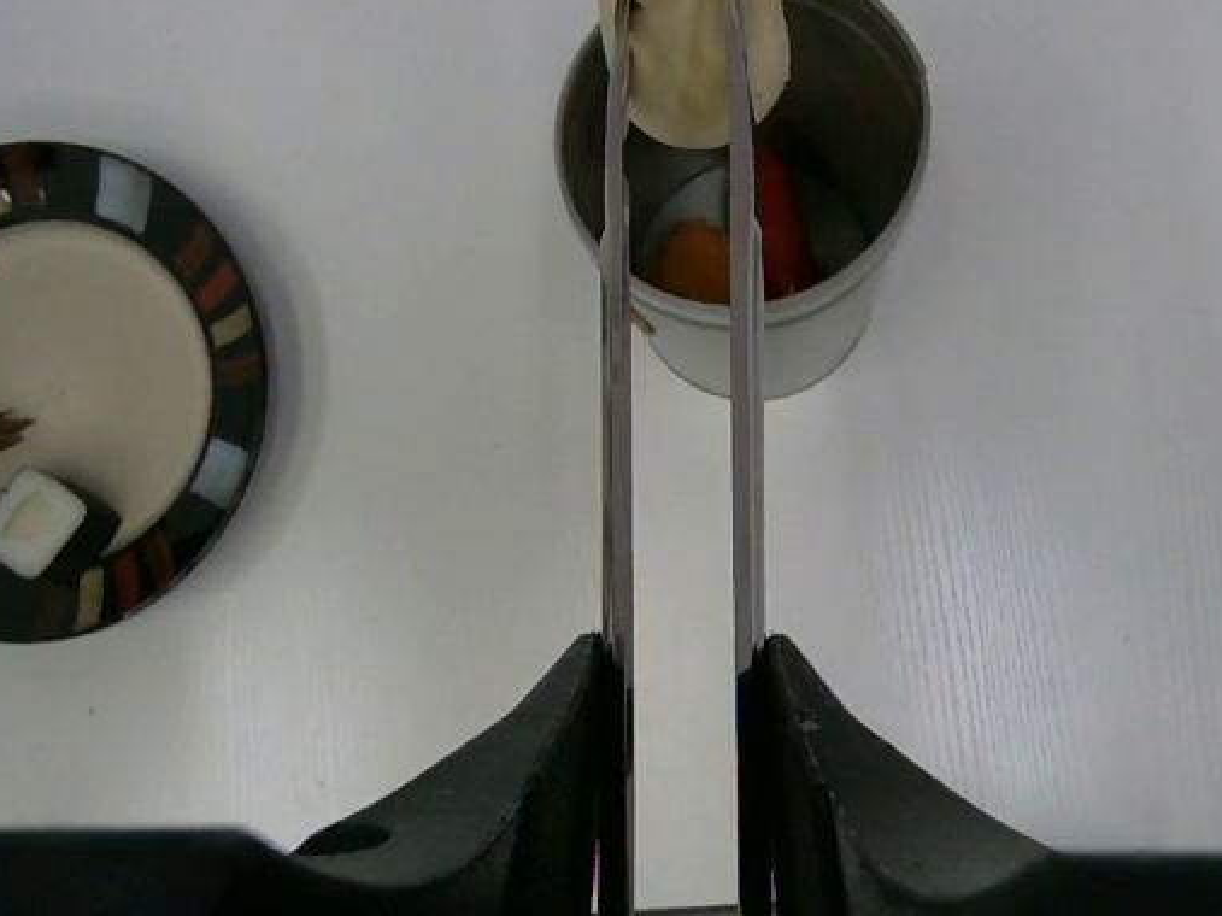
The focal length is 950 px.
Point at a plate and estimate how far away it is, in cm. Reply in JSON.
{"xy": [97, 316], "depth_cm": 42.8}
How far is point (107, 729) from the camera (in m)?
0.43
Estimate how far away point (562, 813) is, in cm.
8.8
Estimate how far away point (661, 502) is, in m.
0.42
